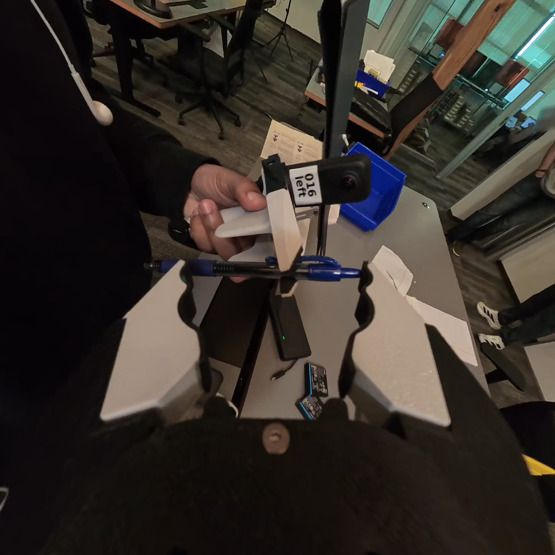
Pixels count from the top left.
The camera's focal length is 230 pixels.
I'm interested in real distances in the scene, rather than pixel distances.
Length of the straight line joining the point at column 176, row 5 and the point at column 77, row 158?

110.3 inches.

Length of the straight line joining the point at column 297, row 381 and the point at column 34, row 3?

19.7 inches.

Length of the straight line joining the point at column 41, row 36 and the point at column 492, row 191?

157.1 inches.

The point at column 77, row 158 and the point at column 492, row 191: which of them is farther from the lens?

The point at column 492, row 191.

I'd like the distance from the camera to the point at column 41, row 36.

6.0 inches.

